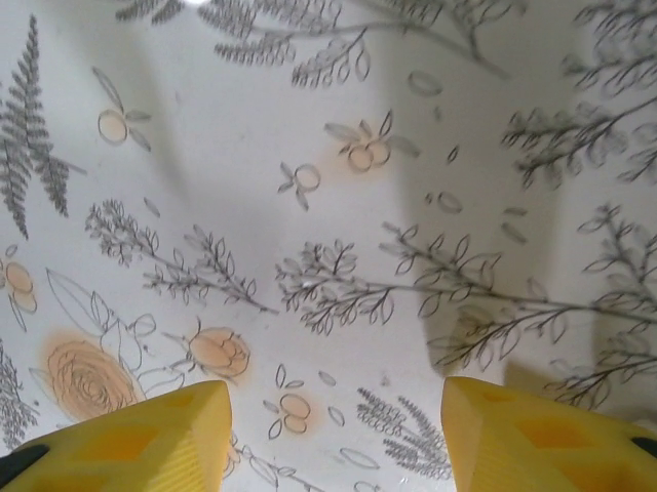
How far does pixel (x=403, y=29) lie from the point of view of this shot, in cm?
7.4 cm
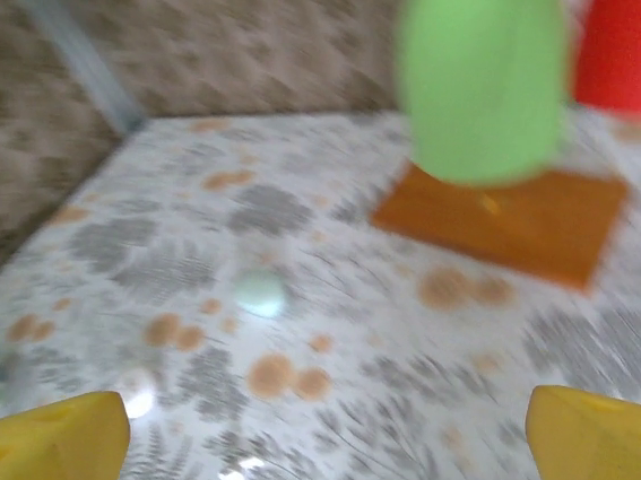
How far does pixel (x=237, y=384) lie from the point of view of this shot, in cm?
39.5 cm
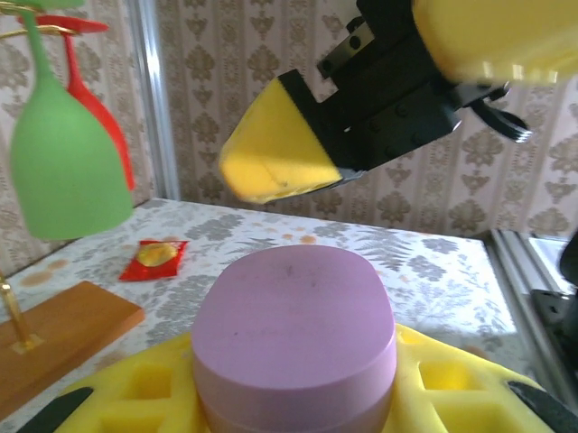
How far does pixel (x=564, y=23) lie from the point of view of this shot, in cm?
6.8 cm
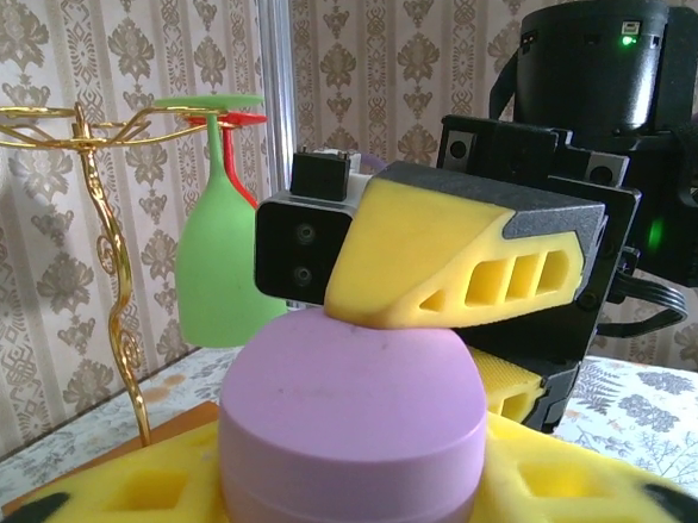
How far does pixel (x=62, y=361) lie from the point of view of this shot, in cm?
54.2 cm
